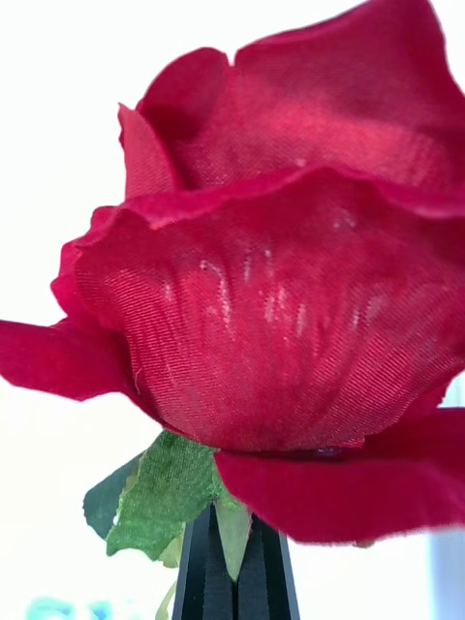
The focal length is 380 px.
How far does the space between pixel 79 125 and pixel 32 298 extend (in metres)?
0.126

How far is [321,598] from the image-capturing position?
0.280 m

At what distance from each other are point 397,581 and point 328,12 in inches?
16.30

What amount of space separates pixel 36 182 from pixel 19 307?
89 millimetres

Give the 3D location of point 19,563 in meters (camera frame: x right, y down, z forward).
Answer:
(-0.153, 0.186, 0.277)

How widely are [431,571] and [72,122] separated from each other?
0.417m

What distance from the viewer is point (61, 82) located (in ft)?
0.863

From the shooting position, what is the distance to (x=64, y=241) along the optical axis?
26.7 cm

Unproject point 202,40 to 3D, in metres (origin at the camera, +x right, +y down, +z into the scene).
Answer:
(-0.017, -0.189, 0.262)

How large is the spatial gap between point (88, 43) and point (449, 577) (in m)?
0.466

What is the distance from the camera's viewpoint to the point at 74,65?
262mm

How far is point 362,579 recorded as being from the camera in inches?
11.01

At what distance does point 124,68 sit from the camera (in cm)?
26.3

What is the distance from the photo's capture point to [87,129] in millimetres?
264

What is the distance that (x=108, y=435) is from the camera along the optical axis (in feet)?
0.897

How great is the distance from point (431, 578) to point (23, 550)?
30.2 cm

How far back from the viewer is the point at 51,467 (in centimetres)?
27.4

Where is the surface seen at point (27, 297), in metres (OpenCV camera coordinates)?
(-0.142, -0.010, 0.269)
